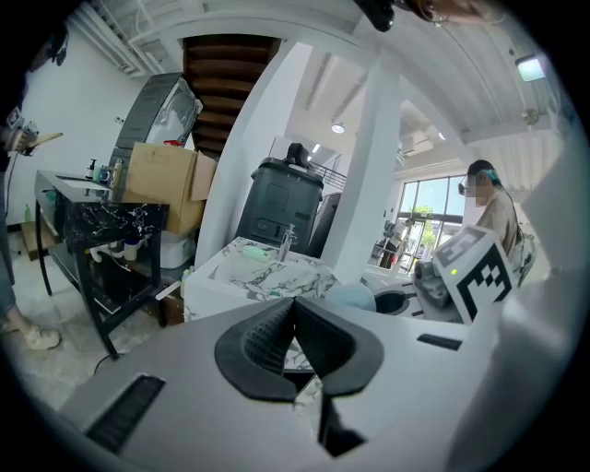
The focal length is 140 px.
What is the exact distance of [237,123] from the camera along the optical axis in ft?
2.450

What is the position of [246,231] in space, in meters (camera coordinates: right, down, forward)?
(-0.330, -0.003, 0.950)

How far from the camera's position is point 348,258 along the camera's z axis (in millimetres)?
756

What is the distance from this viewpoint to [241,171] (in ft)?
3.340

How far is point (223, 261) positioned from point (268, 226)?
621 mm

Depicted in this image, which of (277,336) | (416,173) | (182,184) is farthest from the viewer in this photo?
(416,173)

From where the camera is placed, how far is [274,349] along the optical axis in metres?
0.077

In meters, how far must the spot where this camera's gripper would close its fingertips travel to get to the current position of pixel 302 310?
0.019

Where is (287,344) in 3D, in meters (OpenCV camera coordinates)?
(-0.005, 0.087, 0.091)

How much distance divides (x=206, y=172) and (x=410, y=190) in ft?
24.349

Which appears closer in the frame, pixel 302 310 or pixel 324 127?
pixel 302 310

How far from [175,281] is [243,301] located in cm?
93.7

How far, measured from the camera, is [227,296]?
0.226 meters

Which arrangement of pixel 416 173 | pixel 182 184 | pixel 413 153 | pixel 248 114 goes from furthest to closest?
pixel 416 173
pixel 413 153
pixel 248 114
pixel 182 184

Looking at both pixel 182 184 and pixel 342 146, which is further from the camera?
pixel 342 146

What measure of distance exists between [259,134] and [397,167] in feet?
22.086

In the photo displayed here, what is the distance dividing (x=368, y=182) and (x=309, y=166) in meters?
0.529

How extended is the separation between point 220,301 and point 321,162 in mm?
6422

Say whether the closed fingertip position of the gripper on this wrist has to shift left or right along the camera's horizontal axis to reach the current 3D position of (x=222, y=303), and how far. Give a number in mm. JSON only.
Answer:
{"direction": "left", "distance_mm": 140}

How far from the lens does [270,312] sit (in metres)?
0.081

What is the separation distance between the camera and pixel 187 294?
0.706ft

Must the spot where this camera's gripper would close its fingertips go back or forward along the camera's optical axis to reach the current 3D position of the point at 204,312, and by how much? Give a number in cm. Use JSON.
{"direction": "forward", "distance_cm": 11.4}

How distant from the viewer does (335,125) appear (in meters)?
4.547

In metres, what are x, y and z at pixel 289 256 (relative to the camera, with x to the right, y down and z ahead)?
(-0.018, 0.121, 0.677)

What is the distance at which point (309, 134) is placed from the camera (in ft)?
15.940

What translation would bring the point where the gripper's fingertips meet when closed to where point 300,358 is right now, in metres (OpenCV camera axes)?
(0.010, 0.259, 0.166)

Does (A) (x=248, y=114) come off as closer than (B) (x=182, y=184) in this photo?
No
